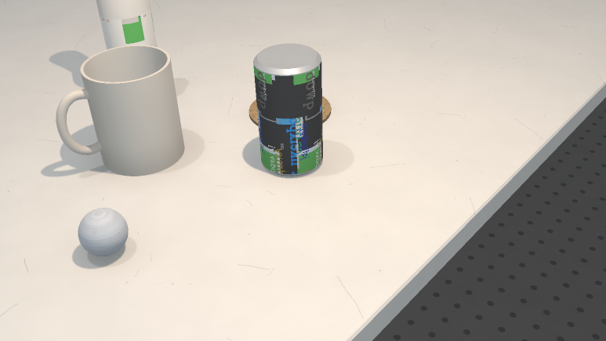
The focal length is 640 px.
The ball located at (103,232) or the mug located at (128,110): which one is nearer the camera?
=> ball
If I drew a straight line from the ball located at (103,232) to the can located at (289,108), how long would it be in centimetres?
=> 20.5
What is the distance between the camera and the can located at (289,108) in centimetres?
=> 61.2
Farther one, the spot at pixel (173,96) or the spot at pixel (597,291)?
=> spot at pixel (597,291)
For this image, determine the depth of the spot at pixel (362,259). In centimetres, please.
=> 55.8
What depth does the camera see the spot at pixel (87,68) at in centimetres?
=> 65.2
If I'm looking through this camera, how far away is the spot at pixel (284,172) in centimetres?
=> 65.7
